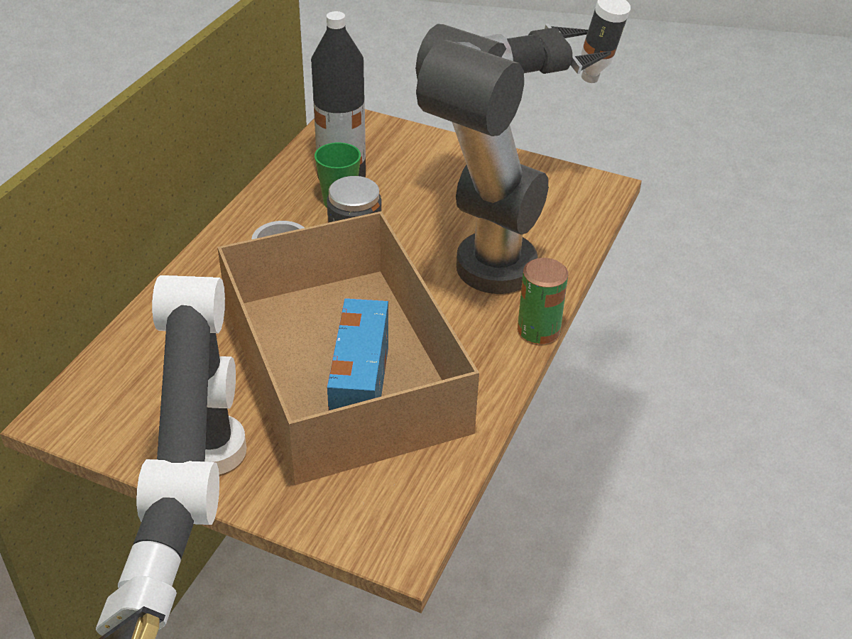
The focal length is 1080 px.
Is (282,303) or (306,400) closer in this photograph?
(306,400)

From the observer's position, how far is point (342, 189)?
175.1 cm

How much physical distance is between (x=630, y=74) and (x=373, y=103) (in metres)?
0.986

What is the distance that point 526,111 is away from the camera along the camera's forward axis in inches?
152.28

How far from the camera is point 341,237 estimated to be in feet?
5.541

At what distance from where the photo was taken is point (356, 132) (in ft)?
6.155

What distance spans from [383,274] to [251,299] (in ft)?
0.705

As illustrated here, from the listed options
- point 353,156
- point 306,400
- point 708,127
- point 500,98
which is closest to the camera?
point 500,98

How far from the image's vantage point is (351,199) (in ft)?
5.686

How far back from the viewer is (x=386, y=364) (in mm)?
1606

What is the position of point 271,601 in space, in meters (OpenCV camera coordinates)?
(-0.335, 0.610, 2.351)

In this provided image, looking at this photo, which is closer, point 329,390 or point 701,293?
point 329,390

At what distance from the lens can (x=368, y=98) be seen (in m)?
3.911

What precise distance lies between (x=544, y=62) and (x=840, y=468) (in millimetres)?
1471

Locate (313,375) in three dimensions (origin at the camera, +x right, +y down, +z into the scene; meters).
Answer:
(-0.165, 0.083, 1.585)

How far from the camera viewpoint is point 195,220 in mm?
1945

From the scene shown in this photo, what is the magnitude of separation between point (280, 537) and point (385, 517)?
0.137 meters
